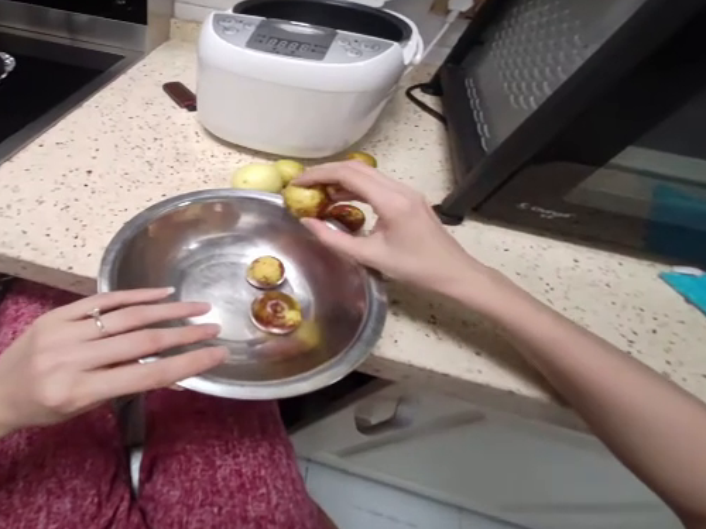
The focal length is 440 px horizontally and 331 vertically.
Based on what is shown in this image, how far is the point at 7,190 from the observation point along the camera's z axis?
0.35 m

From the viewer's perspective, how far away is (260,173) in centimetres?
41.6

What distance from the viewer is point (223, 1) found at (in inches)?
23.05

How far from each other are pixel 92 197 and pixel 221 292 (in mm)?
178

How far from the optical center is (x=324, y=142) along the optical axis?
479 mm

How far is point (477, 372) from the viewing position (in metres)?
0.41

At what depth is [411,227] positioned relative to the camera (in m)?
0.32

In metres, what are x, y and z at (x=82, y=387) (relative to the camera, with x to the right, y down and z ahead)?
(-0.138, 0.087, 0.234)

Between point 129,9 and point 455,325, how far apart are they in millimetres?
903

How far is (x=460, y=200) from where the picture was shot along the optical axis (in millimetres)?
494

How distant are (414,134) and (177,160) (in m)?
0.34

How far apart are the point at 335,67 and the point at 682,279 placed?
44.0 cm

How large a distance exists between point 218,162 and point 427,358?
1.005 feet

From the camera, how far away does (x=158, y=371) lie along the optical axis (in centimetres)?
25.6

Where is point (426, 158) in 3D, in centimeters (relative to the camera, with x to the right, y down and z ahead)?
(9.6, -17.7, 59.0)

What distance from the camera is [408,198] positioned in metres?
0.31

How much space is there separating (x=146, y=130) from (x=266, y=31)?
217 mm

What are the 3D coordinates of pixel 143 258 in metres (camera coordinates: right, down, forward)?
(-0.151, 0.001, 0.314)
